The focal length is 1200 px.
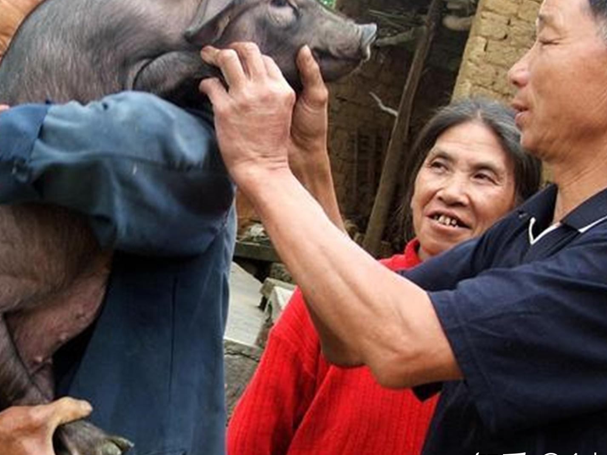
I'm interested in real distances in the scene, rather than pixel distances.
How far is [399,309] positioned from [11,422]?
0.61m

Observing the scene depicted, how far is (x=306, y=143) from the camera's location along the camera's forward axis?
91.7 inches

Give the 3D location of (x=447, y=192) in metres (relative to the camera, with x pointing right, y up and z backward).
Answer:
(0.36, 0.09, -2.99)

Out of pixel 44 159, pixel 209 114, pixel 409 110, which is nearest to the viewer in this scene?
pixel 44 159

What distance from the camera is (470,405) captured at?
6.84 feet

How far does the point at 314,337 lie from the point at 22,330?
1.03 meters

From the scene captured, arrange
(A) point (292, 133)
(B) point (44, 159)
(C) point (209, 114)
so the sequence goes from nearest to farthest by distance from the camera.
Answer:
(B) point (44, 159), (C) point (209, 114), (A) point (292, 133)

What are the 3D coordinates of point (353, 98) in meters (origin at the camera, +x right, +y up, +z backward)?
(0.56, 1.44, -13.46)

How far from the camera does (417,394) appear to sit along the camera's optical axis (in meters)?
2.33

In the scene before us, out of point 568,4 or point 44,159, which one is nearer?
point 44,159

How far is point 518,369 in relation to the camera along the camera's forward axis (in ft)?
6.21

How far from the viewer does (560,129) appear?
2.14m

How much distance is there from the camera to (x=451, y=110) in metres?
3.19

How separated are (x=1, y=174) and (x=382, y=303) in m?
0.62

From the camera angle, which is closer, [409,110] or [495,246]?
[495,246]

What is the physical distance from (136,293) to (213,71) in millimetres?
373

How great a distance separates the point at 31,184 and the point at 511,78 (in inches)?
40.1

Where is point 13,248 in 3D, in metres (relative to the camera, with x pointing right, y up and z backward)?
(-0.44, -0.03, -1.80)

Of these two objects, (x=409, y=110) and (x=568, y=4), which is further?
(x=409, y=110)

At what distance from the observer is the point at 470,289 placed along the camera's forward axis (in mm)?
1921

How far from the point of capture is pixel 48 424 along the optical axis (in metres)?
1.74

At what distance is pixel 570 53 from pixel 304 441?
42.3 inches

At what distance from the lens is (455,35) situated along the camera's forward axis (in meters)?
12.9
